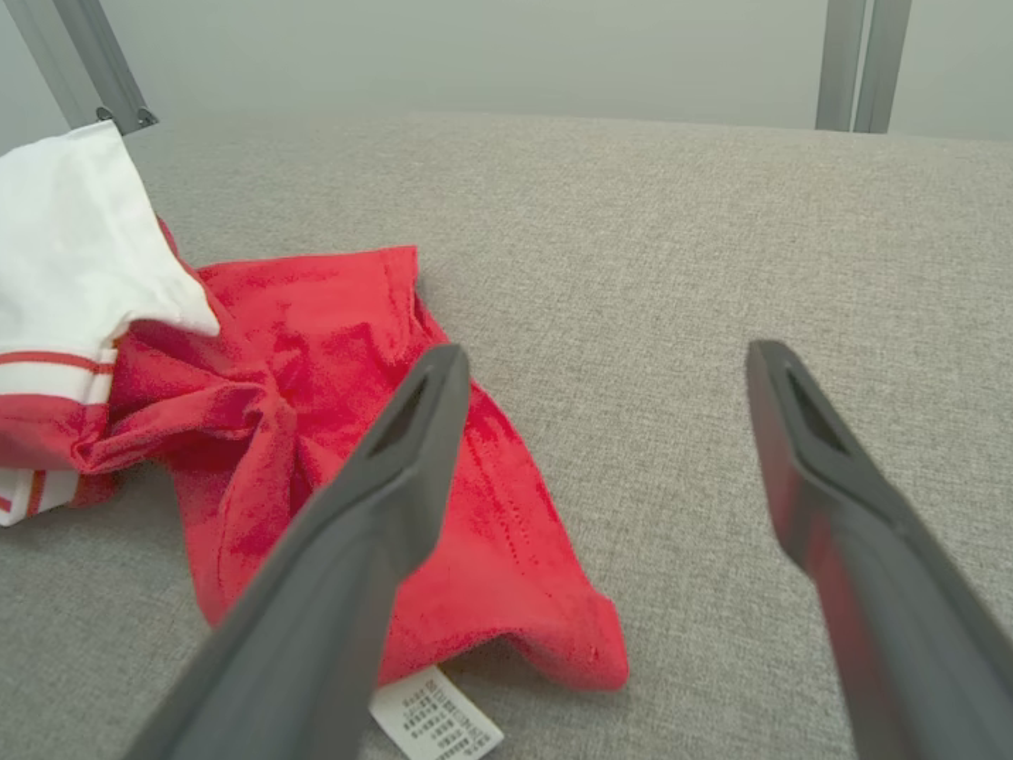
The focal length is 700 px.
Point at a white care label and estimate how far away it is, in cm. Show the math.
Pixel: (420, 708)
Edge pixels: (400, 748), (465, 695)
Size in the image = √((465 - 400)² + (748 - 695)²) = 84 px
True size ≈ 2.1 cm
Depth = focal length × true size / size in the image = 700 × 2.1 / 84 = 17.5 cm
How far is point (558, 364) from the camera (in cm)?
27.4
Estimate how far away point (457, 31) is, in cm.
81.4
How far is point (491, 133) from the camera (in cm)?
48.3
